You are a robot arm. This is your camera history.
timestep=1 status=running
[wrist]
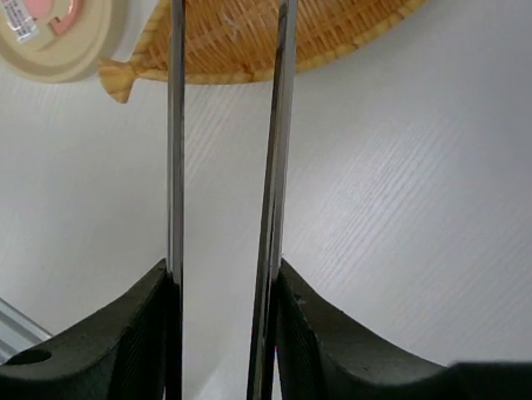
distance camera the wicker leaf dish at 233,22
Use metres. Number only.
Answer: 0.297
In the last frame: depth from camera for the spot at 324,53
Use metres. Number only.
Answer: 0.282
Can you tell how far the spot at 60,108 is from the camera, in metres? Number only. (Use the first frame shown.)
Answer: 0.349
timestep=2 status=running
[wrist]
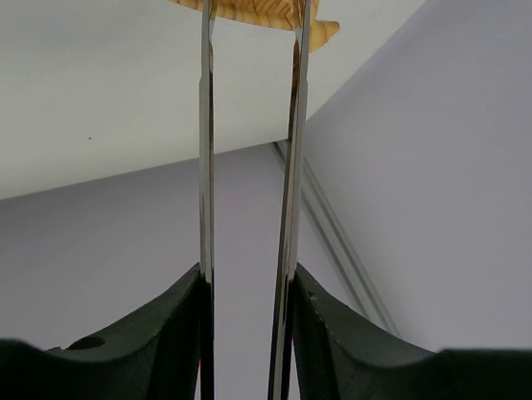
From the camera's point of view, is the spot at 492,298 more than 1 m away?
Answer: no
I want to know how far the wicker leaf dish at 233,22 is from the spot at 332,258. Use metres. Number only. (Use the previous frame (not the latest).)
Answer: 0.178
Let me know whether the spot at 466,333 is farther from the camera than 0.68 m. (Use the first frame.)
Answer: no
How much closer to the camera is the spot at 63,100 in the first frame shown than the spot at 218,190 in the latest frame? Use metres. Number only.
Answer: 0.166
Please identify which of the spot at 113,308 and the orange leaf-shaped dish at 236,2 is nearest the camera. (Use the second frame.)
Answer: orange leaf-shaped dish at 236,2
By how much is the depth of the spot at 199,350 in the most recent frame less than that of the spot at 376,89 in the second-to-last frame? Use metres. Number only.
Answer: 0.196
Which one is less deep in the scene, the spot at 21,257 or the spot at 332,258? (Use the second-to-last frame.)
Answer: spot at 332,258
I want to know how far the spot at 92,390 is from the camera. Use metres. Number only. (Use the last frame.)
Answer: 0.044
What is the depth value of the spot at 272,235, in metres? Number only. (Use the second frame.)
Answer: 0.529
